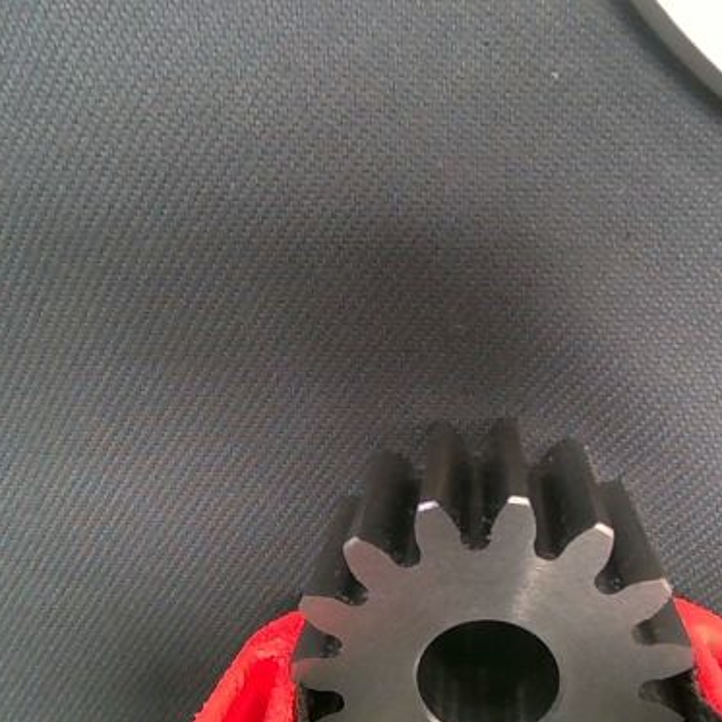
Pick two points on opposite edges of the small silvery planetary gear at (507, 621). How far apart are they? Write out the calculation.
Real size ≈ 3.6 cm
Opposite edges: (343, 700), (651, 554)
Size in the image = √((651 − 343)² + (700 − 554)²) = 341 px
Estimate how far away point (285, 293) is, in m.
0.088
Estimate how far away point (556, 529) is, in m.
0.078
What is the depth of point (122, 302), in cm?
8.9
